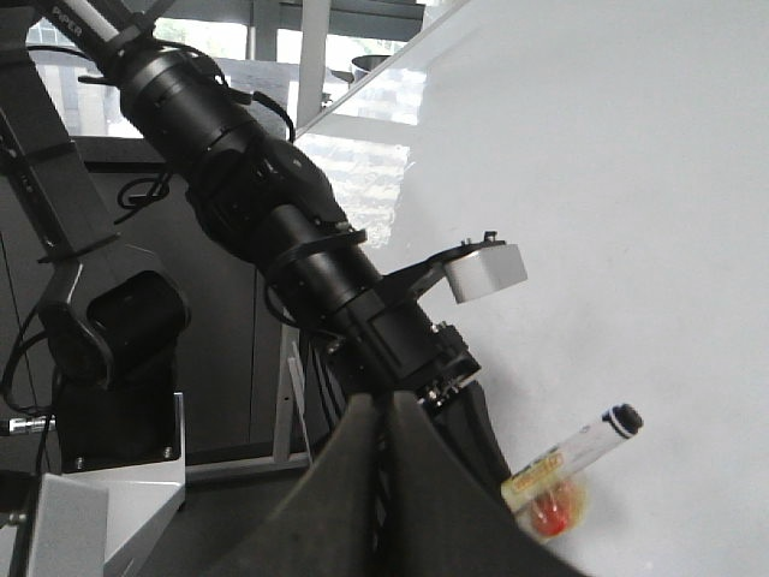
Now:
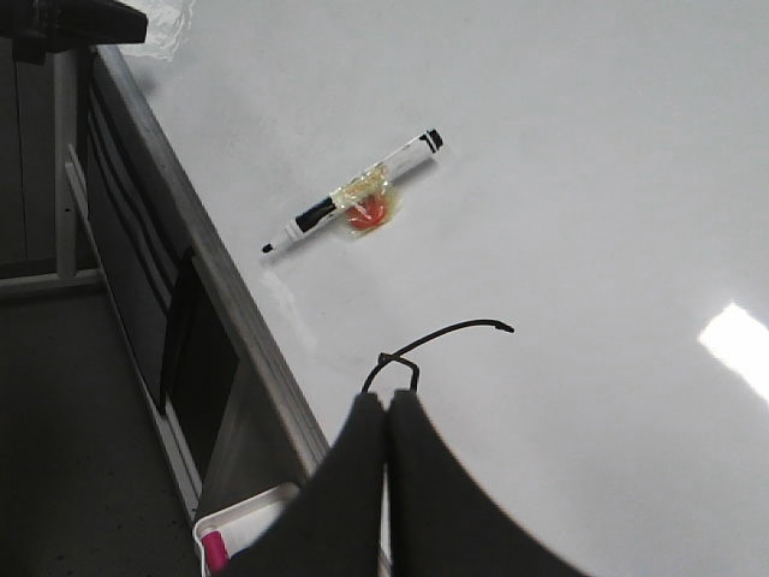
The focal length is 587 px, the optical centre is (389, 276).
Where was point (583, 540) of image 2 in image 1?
out of view
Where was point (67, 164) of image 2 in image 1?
[290, 358]
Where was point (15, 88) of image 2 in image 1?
[254, 295]
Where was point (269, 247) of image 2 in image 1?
hidden
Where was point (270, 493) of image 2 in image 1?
out of view
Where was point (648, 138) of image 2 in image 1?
out of view
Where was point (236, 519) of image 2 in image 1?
out of view
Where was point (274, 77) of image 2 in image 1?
[494, 325]
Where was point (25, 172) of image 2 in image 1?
[256, 365]
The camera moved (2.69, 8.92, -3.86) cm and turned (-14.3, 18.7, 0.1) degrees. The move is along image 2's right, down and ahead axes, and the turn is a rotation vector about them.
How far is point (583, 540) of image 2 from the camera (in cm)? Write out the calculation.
Same point in image 1: out of view, so can't triangulate
Estimated depth ≈ 29.2 cm
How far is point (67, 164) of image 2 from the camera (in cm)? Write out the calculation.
Same point in image 1: (290, 358)
Lens distortion: small
Without the rotation = (290, 358) rotated by (14.3, -18.7, -0.1) degrees = (73, 211)
Parallax in y = 211 - 164 = 47 px
Pixels from centre = 211 - 276 = -65 px
Depth = (focal length × move down - pixels from centre × move ahead) / parallax = (587 × 8.92 - (-65) × (-3.86)) / 47 = (5236.04 - 250.9) / 47 = 4985.14 / 47 = 106.1 cm
